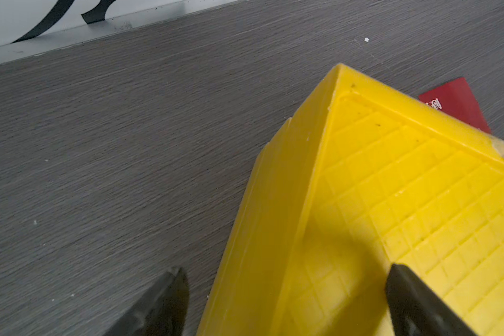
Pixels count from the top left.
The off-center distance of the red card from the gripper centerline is 0.26 m to the right.
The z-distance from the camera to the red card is 0.42 m.
